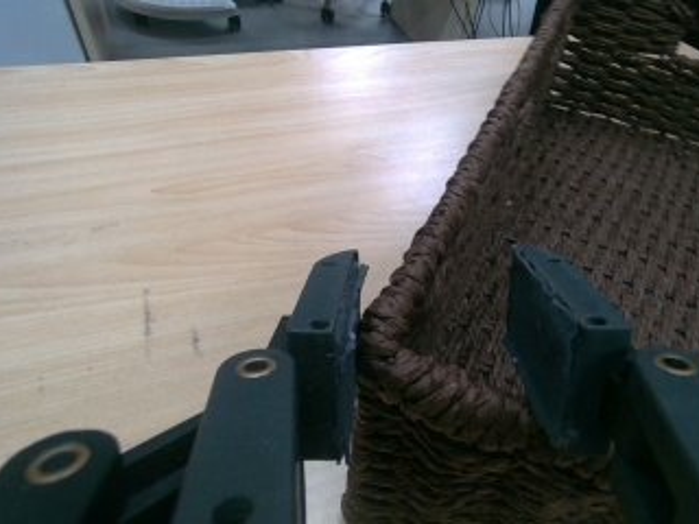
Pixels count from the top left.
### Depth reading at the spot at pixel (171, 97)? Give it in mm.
377

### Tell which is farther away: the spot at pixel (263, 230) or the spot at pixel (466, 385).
spot at pixel (263, 230)

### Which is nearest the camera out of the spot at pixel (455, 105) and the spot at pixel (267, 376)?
spot at pixel (267, 376)

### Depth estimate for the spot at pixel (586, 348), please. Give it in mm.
72

